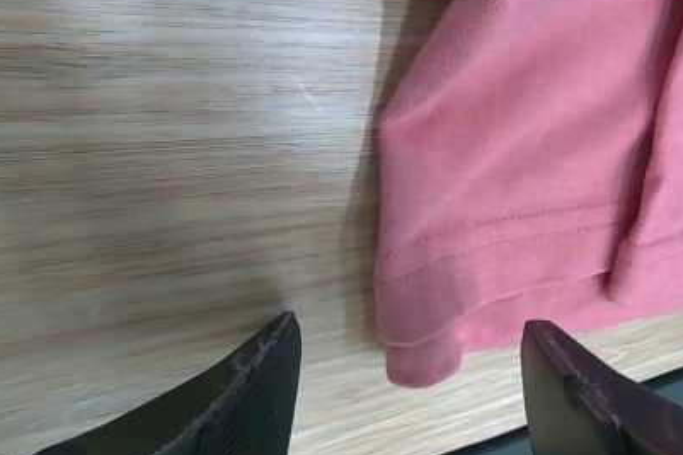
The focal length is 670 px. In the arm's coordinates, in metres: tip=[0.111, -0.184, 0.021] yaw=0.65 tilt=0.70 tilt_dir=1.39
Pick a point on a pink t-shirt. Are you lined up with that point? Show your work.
Pink t-shirt: at (637, 126)
Going straight down, the gripper lands at: (407, 327)
Gap right in the picture ~ 0.073 m
Gap up in the picture ~ 0.036 m
Picture right, in the arm's axes = (cos(yaw), sin(yaw)) = (cos(0.65), sin(0.65)) = (0.796, 0.605)
Picture up, in the arm's axes = (-sin(yaw), cos(yaw)) = (-0.605, 0.796)
Move = gap right * picture right + gap up * picture up = 0.073 * (0.796, 0.605) + 0.036 * (-0.605, 0.796) = (0.036, 0.073) m
New position = tip + move = (0.111, -0.184) + (0.036, 0.073) = (0.147, -0.111) m
Distance to move = sqrt(0.036**2 + 0.073**2) = 0.081 m
Lined up (within 0.02 m)? 0.081 >= 0.02, so no
